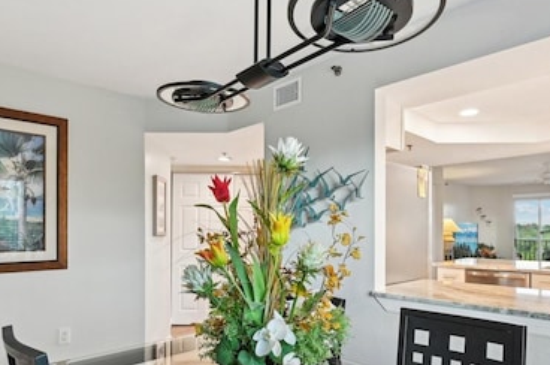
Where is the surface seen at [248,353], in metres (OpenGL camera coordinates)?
(-0.07, -0.49, -1.18)

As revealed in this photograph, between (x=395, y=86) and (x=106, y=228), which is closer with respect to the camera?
(x=395, y=86)

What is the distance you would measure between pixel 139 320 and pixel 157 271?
108cm

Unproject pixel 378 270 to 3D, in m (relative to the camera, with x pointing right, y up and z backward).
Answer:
(0.64, -0.55, -2.60)

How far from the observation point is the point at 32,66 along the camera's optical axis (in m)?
3.29

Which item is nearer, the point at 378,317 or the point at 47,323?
the point at 378,317

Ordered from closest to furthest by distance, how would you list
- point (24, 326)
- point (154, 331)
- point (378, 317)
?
point (378, 317)
point (24, 326)
point (154, 331)

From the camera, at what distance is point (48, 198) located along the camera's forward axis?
3.36 metres

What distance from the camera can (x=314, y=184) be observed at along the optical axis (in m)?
2.99

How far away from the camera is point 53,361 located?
315 centimetres

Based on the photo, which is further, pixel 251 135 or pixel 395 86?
pixel 251 135

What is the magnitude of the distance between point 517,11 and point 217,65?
1901mm

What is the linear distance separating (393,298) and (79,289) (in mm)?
2511

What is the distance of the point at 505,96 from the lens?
10.8 feet

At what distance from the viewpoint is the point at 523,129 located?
4.08 metres

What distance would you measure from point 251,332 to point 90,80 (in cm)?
300

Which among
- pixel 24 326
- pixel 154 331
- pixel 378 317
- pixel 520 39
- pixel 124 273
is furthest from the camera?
pixel 154 331

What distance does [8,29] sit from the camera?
2.70 metres

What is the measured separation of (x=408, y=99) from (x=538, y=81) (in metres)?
0.94

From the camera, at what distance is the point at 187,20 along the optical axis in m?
2.58

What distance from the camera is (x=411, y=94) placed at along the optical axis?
2736mm

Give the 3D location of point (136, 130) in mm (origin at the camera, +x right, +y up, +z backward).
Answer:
(-1235, 440, -3963)

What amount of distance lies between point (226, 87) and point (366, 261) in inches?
59.5
